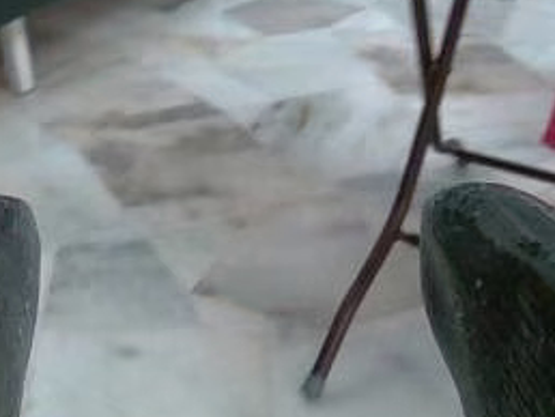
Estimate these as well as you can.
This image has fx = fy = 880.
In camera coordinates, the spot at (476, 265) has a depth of nine centimetres.
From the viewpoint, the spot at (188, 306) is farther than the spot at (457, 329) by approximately one hundred twenty-one centimetres.
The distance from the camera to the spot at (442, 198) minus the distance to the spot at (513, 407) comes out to two centimetres.
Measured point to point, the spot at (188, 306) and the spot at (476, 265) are one hundred twenty-three centimetres apart.
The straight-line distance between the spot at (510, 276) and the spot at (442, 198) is two centimetres.
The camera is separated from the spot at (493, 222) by nine centimetres.
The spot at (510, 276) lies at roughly eight centimetres from the camera.
